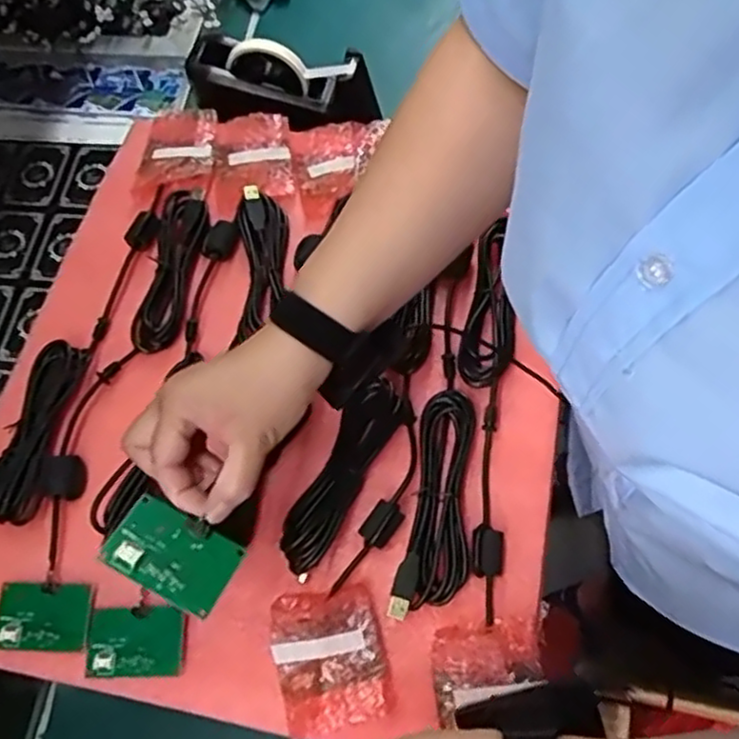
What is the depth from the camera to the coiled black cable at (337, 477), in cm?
49.6
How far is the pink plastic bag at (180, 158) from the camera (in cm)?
64.2
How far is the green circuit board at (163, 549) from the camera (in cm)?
38.3
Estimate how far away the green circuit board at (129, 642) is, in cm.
47.2
